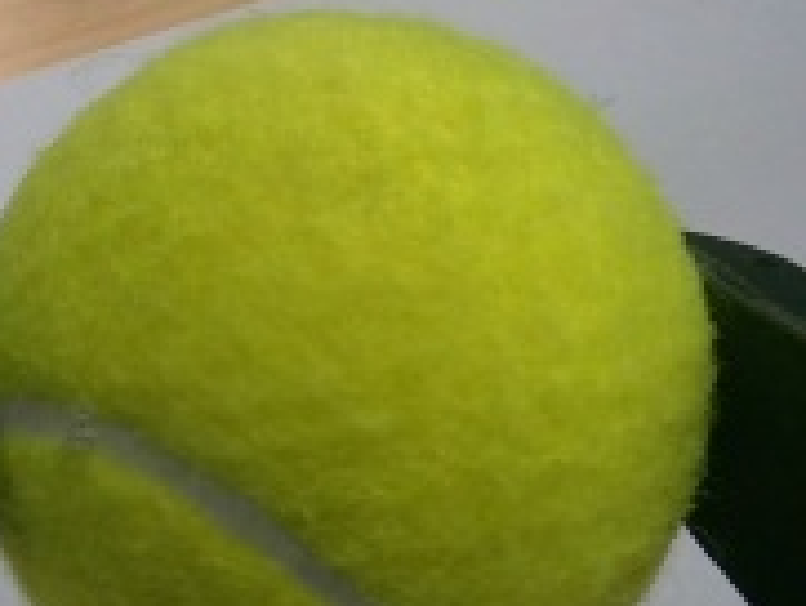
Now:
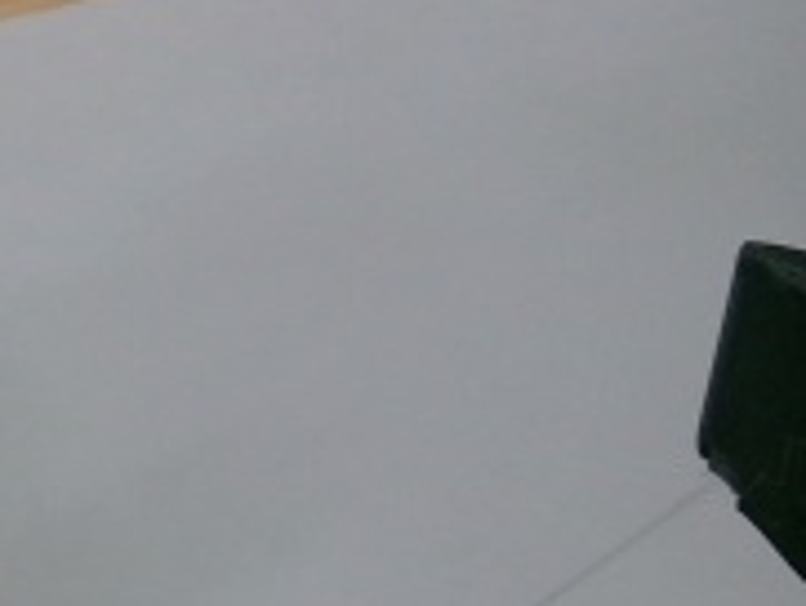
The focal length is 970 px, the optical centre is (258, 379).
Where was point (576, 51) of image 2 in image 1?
[607, 86]
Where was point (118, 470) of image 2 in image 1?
hidden
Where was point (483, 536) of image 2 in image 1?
out of view
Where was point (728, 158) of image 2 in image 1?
[777, 202]
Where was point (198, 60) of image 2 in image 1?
hidden
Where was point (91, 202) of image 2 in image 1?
hidden
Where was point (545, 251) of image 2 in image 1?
hidden
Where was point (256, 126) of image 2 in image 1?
hidden
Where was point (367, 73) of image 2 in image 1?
hidden
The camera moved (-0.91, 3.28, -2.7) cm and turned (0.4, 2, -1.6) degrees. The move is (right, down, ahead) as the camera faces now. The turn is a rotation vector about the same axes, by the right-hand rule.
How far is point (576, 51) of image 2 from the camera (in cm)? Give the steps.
Match in image 1: (607, 86)
Lens distortion: small
Without the rotation = (607, 86) rotated by (-0.4, -2, 1.6) degrees = (576, 106)
Shift in y = 106 - 51 = 55 px
Pixels from centre = 106 - 379 = -273 px
Depth = (focal length * move down - pixels from centre * move ahead) / shift = (970 * 3.28 - (-273) * (-2.7)) / 55 = (3181.6 - 737.1) / 55 = 2444.5 / 55 = 44.4 cm
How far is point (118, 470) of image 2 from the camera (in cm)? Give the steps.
Match in image 1: hidden, so can't triangulate
Estimated depth: about 27.3 cm
